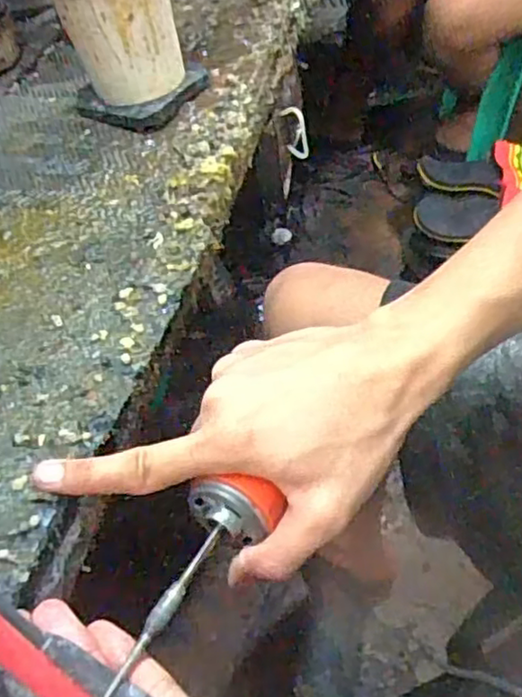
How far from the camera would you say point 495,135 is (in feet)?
4.343

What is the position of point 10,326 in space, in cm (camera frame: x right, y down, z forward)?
(-15.2, -1.4, 40.5)

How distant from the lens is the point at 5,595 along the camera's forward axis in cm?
29.7

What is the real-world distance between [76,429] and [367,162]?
1.322 meters

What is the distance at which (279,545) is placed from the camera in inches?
12.21

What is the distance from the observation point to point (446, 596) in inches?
34.69

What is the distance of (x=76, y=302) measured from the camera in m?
0.412

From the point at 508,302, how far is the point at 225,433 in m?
0.153

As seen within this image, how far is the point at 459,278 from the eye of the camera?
0.333 metres

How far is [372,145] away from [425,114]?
0.486 ft

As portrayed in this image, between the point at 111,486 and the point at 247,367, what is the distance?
0.279 feet

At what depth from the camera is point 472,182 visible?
43.40 inches

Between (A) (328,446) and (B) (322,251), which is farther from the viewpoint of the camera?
(B) (322,251)

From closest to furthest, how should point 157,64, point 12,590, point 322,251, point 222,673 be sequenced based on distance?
point 12,590 → point 157,64 → point 222,673 → point 322,251

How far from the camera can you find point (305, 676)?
0.837 metres

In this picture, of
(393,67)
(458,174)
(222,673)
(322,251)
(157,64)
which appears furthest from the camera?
(393,67)

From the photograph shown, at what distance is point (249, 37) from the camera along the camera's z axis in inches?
23.39

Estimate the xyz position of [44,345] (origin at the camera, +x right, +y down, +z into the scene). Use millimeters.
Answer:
(-127, -3, 391)

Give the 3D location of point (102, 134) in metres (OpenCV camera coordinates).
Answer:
(-0.128, -0.174, 0.520)

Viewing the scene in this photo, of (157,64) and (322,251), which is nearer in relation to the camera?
(157,64)

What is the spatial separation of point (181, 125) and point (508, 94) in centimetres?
97.8

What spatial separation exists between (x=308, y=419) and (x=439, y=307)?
9.0 centimetres
